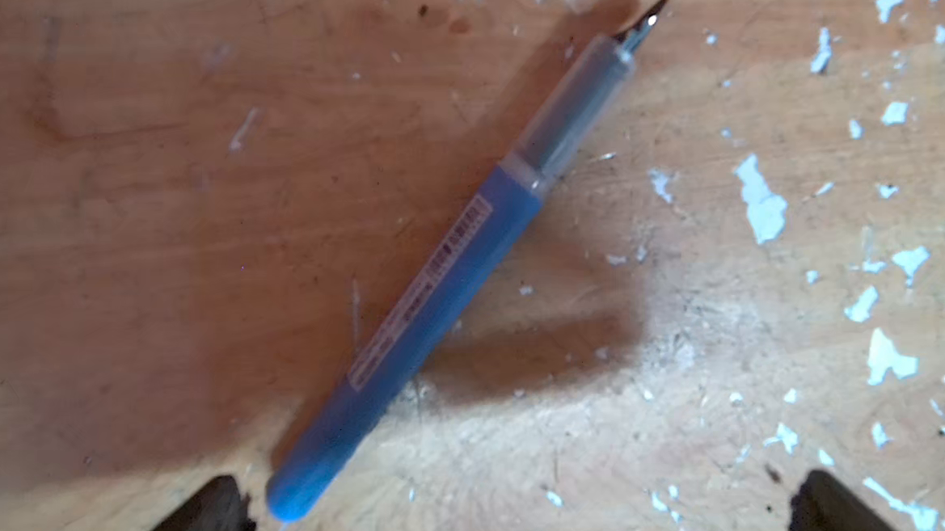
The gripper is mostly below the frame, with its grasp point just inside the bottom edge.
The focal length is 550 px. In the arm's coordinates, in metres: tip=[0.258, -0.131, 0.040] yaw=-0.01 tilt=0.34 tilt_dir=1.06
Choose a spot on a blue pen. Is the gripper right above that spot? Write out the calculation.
Blue pen: pixel (445, 272)
Going straight down, the gripper lands at: (485, 413)
Error right in the image ≈ -0.008 m
Error up in the image ≈ 0.034 m
Image right, in the arm's axes = (cos(yaw), sin(yaw)) = (cos(-0.01), sin(-0.01)) = (1.000, -0.010)
Image up, in the arm's axes = (-sin(yaw), cos(yaw)) = (0.010, 1.000)
Move = error right × image right + error up × image up = -0.008 × (1.000, -0.010) + 0.034 × (0.010, 1.000) = (-0.008, 0.034) m
New position = tip + move = (0.258, -0.131) + (-0.008, 0.034) = (0.250, -0.097) m
Distance to move = √((-0.008)² + 0.034²) = 0.035 m
Lined up (within 0.02 m)? 0.035 ≥ 0.02, so no
